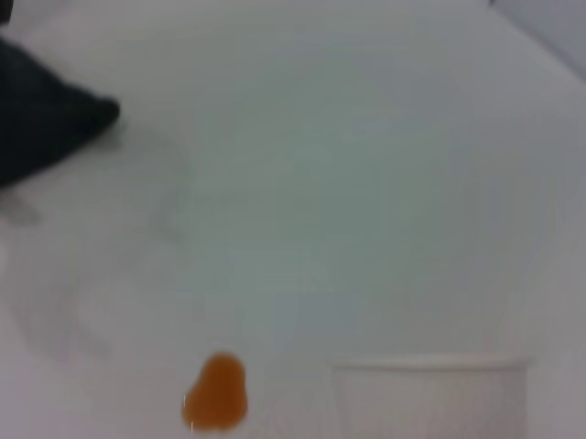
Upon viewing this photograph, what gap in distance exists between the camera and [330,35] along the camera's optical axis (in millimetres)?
450

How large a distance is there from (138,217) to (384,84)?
0.694 ft

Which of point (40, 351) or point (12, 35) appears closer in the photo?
point (40, 351)

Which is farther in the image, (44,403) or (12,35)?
(12,35)

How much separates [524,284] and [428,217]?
0.069 metres

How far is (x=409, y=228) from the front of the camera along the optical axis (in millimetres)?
348

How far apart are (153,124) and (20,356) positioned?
0.552 ft

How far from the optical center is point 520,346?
1.011 feet

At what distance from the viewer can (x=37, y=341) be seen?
0.922 ft

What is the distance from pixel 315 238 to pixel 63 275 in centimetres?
14.2

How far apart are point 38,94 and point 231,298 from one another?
7.12 inches

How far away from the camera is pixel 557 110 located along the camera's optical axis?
424 mm

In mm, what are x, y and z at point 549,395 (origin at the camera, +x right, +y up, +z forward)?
(132, -92, 294)

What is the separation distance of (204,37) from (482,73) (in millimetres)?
219

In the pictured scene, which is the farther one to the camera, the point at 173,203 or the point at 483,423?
the point at 173,203

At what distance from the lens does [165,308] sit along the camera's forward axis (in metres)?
0.298

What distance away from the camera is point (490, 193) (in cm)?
37.1

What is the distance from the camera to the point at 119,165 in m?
0.350

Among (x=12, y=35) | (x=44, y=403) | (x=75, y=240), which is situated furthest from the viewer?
(x=12, y=35)

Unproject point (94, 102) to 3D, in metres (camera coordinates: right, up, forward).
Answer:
(-0.132, 0.077, 0.361)

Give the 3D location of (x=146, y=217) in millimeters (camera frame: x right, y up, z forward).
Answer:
(-91, 2, 330)

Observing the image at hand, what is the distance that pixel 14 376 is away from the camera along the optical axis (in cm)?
27.1

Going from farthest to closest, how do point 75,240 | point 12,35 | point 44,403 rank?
point 12,35, point 75,240, point 44,403
